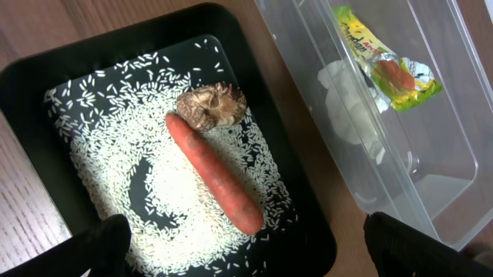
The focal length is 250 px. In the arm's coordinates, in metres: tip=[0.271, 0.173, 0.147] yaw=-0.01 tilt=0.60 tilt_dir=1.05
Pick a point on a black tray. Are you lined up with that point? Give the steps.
Black tray: at (31, 69)
Going straight down, the gripper lands at: (196, 182)
Error right in the picture: about -0.125 m
Error up in the picture: about 0.089 m
Picture right, in the arm's axes = (cos(yaw), sin(yaw)) = (cos(-0.01), sin(-0.01)) = (1.000, -0.010)
Picture up, in the arm's axes = (-sin(yaw), cos(yaw)) = (0.010, 1.000)
Move = error right * picture right + error up * picture up = -0.125 * (1.000, -0.010) + 0.089 * (0.010, 1.000) = (-0.124, 0.090) m
New position = tip + move = (0.271, 0.173) + (-0.124, 0.090) = (0.147, 0.263) m
Distance to move = sqrt((-0.124)^2 + 0.090^2) = 0.153 m
Lined up (within 0.02 m)? 0.153 >= 0.02, so no
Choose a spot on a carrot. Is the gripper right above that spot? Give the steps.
Carrot: at (216, 173)
Going straight down, the gripper lands at: (196, 182)
Error right in the picture: about 0.014 m
Error up in the picture: about 0.011 m
Picture right, in the arm's axes = (cos(yaw), sin(yaw)) = (cos(-0.01), sin(-0.01)) = (1.000, -0.010)
Picture up, in the arm's axes = (-sin(yaw), cos(yaw)) = (0.010, 1.000)
Move = error right * picture right + error up * picture up = 0.014 * (1.000, -0.010) + 0.011 * (0.010, 1.000) = (0.014, 0.011) m
New position = tip + move = (0.271, 0.173) + (0.014, 0.011) = (0.285, 0.184) m
Distance to move = sqrt(0.014^2 + 0.011^2) = 0.018 m
Lined up (within 0.02 m)? 0.018 < 0.02, so yes
